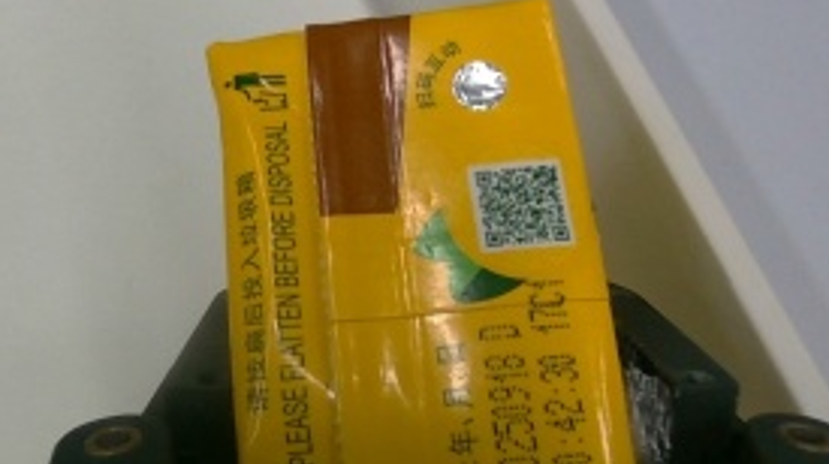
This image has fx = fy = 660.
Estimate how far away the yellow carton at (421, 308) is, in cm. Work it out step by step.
True size ≈ 4.2 cm
Endpoints: (234, 331), (605, 286)
Apparent size = sqrt((605 - 234)^2 + (331 - 286)^2) = 374 px
Distance = focal length * true size / apparent size = 660 * 4.2 / 374 = 7.4 cm
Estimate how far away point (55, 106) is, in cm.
20.6
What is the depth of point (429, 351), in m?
0.072
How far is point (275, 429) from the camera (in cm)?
7.2
